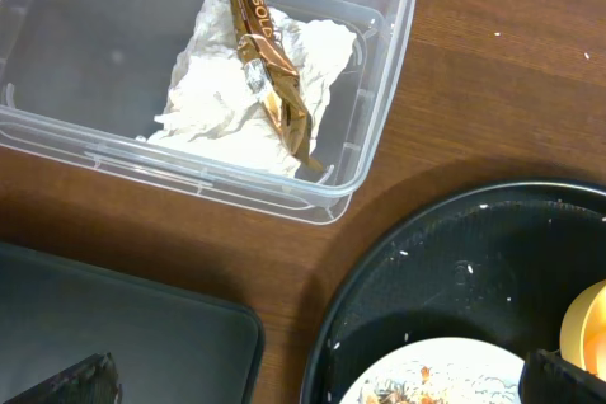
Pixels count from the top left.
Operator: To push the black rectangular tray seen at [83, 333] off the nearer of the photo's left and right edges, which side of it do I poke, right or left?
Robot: right
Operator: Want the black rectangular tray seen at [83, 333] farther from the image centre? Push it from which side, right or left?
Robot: right
